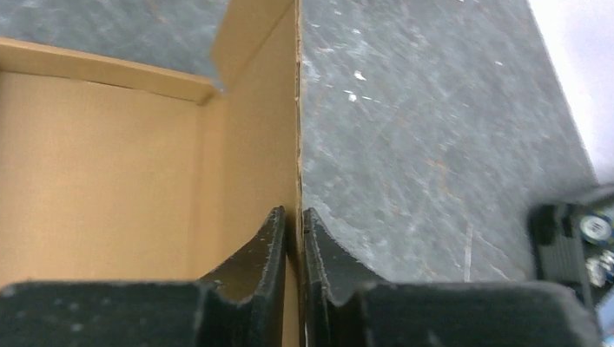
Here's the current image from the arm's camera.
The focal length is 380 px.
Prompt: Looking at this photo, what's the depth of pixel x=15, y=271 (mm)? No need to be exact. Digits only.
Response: 218

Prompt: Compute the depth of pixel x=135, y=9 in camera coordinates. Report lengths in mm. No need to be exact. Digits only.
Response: 272

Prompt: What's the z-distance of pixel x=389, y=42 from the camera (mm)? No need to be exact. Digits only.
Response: 394

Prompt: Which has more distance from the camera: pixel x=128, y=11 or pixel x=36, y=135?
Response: pixel x=128, y=11

